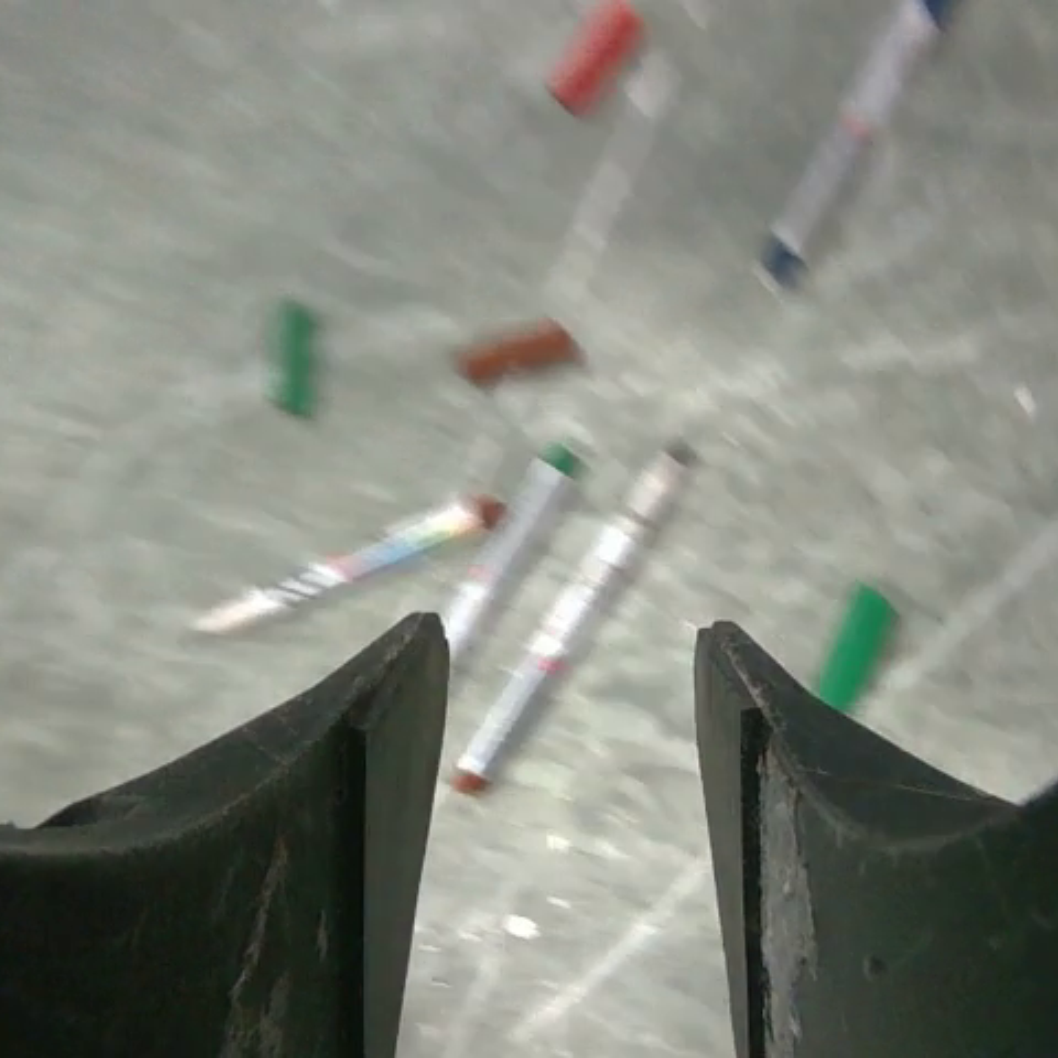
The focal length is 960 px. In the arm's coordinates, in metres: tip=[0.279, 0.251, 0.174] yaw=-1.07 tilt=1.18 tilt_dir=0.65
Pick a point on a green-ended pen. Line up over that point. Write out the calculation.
Green-ended pen: at (867, 627)
Where the gripper would land: (770, 722)
Offset right in the picture ≈ 0.032 m
Offset up in the picture ≈ 0.027 m
Picture right, in the arm's axes = (cos(yaw), sin(yaw)) = (cos(-1.07), sin(-1.07)) = (0.480, -0.877)
Picture up, in the arm's axes = (-sin(yaw), cos(yaw)) = (0.877, 0.480)
Move = offset right × picture right + offset up × picture up = 0.032 × (0.480, -0.877) + 0.027 × (0.877, 0.480) = (0.039, -0.015) m
Target = tip + move = (0.279, 0.251) + (0.039, -0.015) = (0.318, 0.236) m
Distance to move = √(0.039² + (-0.015)²) = 0.042 m
Lined up already (within 0.02 m)? 0.042 ≥ 0.02, so no
